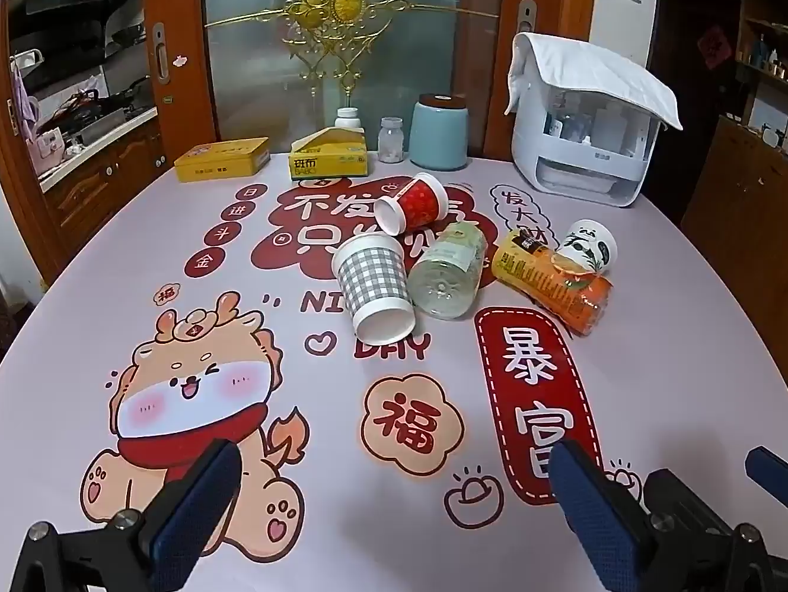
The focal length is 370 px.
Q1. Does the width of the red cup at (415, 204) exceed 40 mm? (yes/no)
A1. Yes

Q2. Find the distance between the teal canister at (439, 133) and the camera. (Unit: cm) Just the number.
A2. 57.0

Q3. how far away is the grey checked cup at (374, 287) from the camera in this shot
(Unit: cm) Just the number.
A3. 30.4

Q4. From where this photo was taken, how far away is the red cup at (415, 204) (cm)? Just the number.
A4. 42.9

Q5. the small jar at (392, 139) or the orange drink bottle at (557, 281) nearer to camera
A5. orange drink bottle

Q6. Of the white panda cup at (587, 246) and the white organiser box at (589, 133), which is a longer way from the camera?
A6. white organiser box

